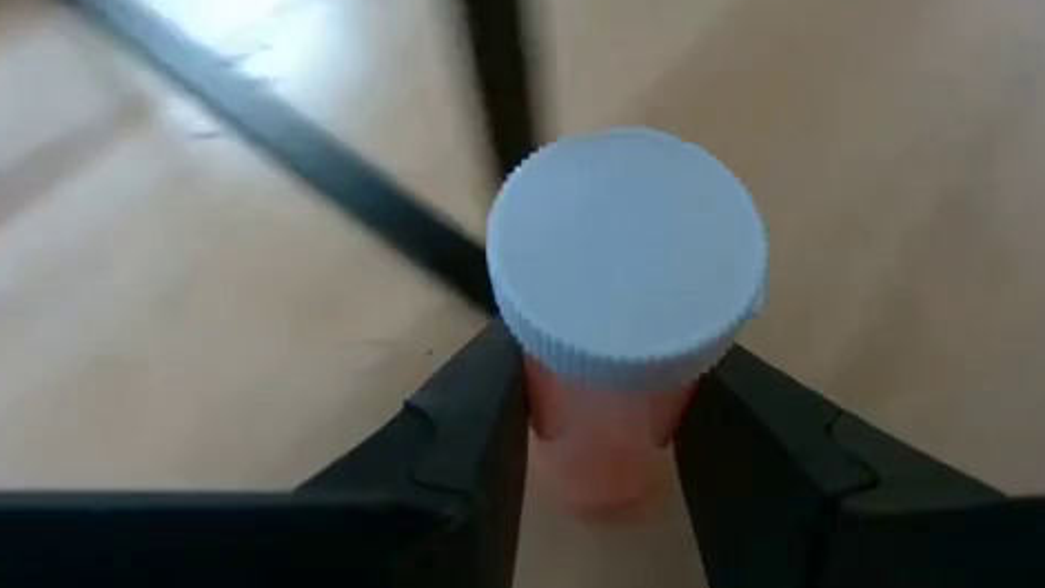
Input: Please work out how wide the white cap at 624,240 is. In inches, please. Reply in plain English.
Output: I'd put it at 1.0 inches.
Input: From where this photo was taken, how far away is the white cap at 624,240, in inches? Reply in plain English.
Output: It's 2.6 inches away.
